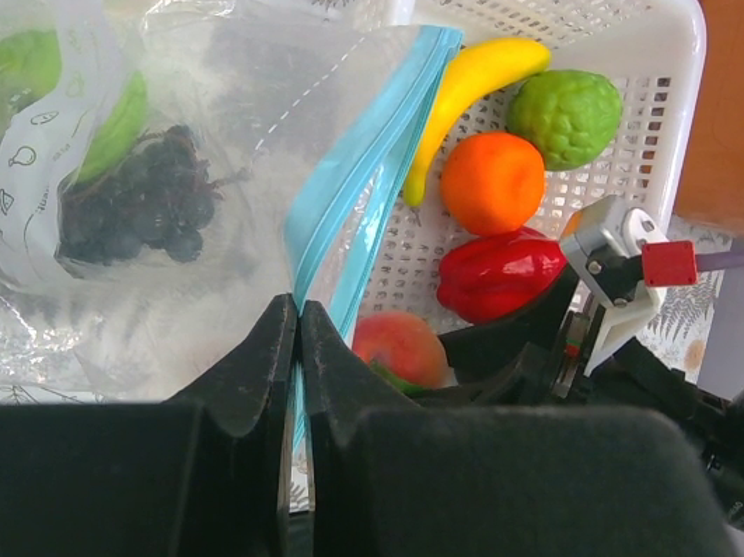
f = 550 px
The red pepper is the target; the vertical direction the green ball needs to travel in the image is down.
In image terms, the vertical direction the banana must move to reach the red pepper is down.
